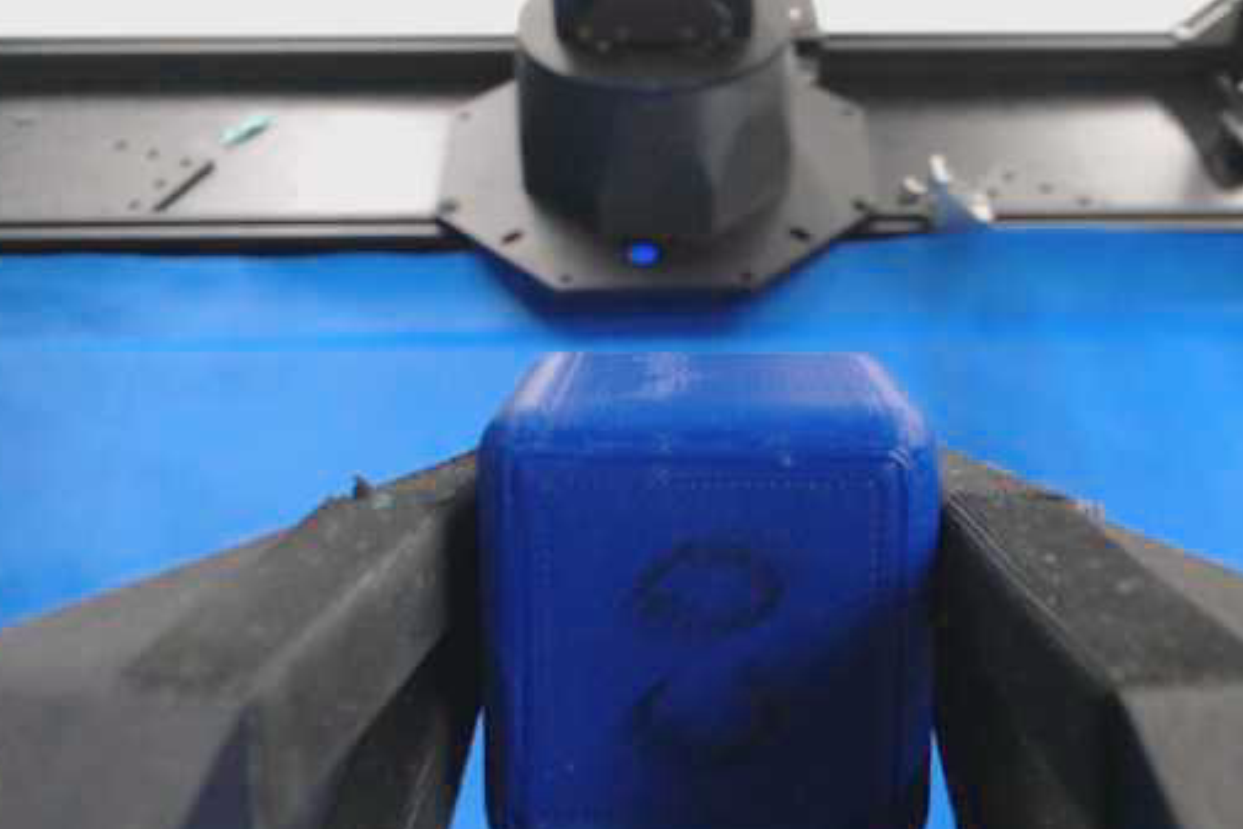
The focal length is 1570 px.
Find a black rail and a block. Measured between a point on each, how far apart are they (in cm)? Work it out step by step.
Black rail: at (185, 185), depth ≈ 75.2 cm
Block: at (705, 603), depth ≈ 13.3 cm
Gap in the image plane ≈ 27.3 cm
Depth gap = 75.2 − 13.3 = 61.9 cm
Total distance = √(gap in the image plane² + depth gap²) = √(27.3² + 61.9²) = 67.7 cm
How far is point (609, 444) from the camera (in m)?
0.132
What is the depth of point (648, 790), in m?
0.136
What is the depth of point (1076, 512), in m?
0.133
